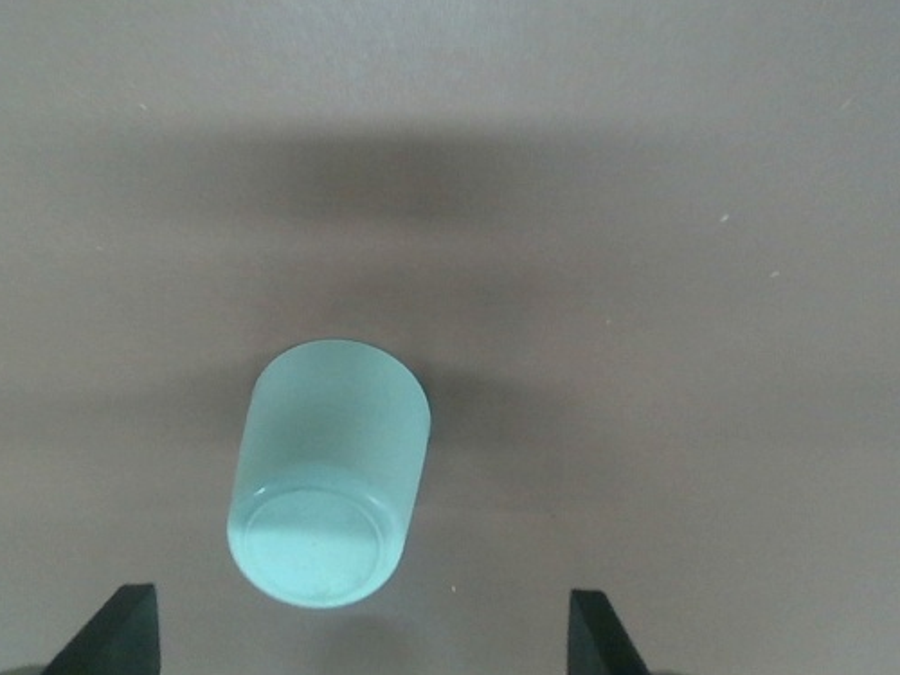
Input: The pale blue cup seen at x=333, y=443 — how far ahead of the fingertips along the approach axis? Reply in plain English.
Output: For the fingertips to be even with the pale blue cup seen at x=333, y=443, the arm must advance 6.1 cm.
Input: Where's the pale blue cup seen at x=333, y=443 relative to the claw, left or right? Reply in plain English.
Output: Relative to the gripper, the pale blue cup seen at x=333, y=443 is on the left.
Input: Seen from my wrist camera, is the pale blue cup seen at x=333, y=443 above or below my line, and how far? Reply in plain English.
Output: The up/down offset of the pale blue cup seen at x=333, y=443 from the tool axis, in the tool frame, is 2.4 cm up.
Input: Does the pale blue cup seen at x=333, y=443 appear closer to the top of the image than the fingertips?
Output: Yes.
